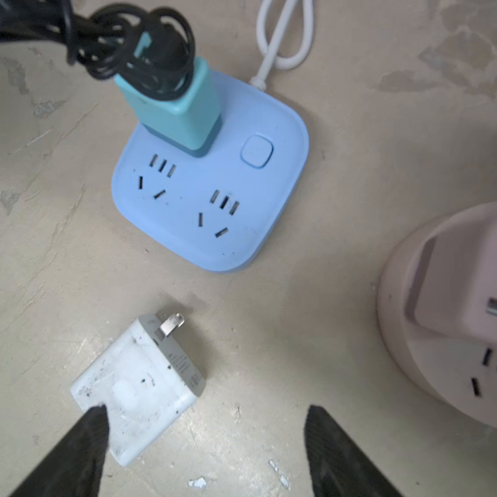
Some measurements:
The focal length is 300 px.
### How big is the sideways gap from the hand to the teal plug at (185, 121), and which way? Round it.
Left 1 centimetre.

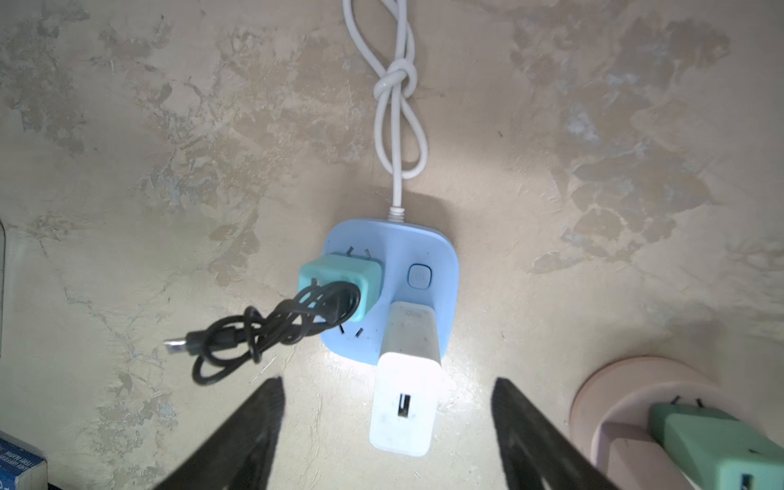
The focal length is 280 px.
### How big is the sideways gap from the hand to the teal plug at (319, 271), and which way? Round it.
Left 4 centimetres.

